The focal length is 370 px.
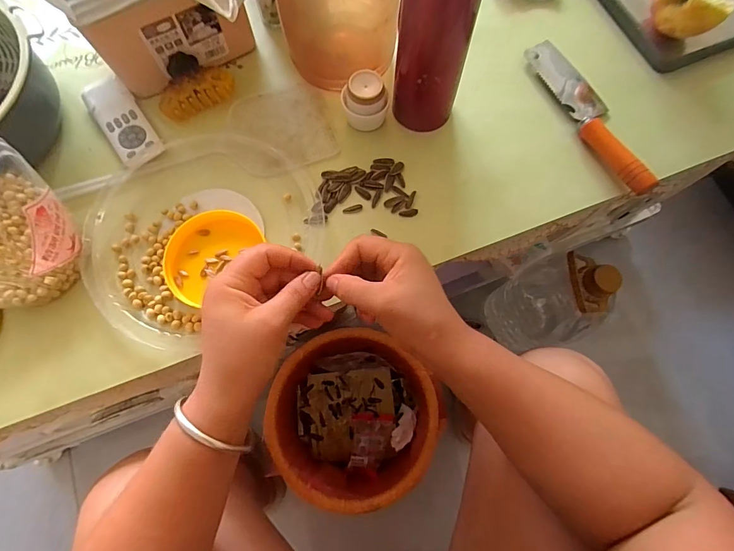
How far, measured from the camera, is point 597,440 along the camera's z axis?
267 mm

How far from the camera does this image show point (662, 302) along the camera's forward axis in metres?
1.23

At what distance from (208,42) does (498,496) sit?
578 mm

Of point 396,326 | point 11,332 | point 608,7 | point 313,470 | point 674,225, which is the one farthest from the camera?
point 674,225

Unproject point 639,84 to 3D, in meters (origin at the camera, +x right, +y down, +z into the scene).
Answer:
(0.321, -0.225, 0.439)

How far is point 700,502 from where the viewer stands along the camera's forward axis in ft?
0.82

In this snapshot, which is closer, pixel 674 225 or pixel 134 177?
pixel 134 177

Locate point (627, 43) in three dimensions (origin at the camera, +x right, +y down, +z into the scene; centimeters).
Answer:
(31.4, -27.9, 44.8)

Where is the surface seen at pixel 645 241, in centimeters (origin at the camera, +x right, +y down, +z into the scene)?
(95.2, -11.7, 127.3)

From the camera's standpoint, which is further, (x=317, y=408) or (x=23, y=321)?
(x=317, y=408)

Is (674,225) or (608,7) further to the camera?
(674,225)

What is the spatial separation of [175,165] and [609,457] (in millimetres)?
476

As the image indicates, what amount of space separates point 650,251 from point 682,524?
1.29m

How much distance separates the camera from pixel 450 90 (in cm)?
38.4

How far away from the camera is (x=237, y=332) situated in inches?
10.24

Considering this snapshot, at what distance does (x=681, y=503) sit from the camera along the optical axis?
247mm

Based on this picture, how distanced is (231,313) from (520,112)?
386 millimetres

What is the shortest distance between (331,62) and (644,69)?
0.37 metres

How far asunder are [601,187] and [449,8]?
23.6 cm

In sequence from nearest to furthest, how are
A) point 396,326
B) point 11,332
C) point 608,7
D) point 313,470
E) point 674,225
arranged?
1. point 396,326
2. point 11,332
3. point 608,7
4. point 313,470
5. point 674,225

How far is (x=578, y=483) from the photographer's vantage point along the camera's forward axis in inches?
10.51

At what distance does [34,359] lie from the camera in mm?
359

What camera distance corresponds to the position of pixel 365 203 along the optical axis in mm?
399
